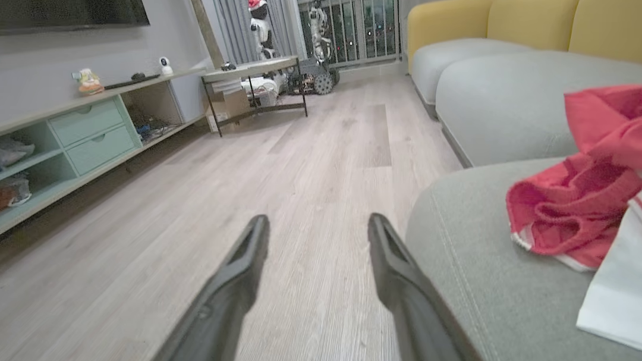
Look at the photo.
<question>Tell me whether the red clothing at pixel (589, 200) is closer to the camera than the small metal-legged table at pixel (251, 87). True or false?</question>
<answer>true</answer>
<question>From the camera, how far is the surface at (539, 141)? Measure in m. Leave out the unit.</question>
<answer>0.617</answer>
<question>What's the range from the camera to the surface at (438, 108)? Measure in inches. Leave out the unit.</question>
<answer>60.6</answer>
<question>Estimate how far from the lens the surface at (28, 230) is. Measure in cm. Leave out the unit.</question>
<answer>142.7</answer>
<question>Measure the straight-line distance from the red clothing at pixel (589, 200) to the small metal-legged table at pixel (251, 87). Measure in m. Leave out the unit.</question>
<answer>2.677</answer>
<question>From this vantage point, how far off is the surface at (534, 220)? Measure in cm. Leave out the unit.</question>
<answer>29.0</answer>
